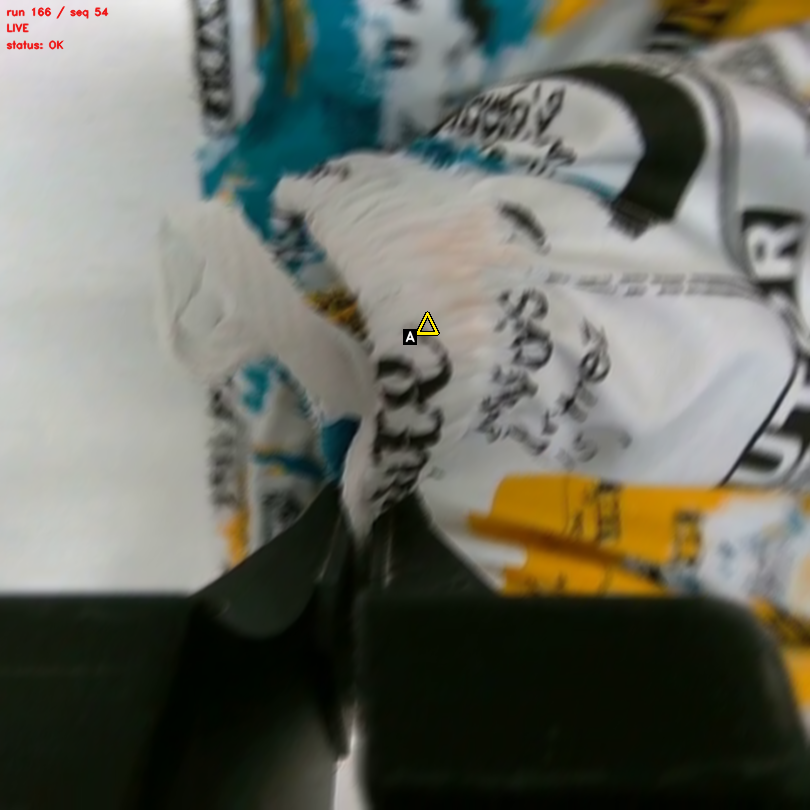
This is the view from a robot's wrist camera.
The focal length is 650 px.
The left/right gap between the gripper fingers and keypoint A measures 0.01 meters right.
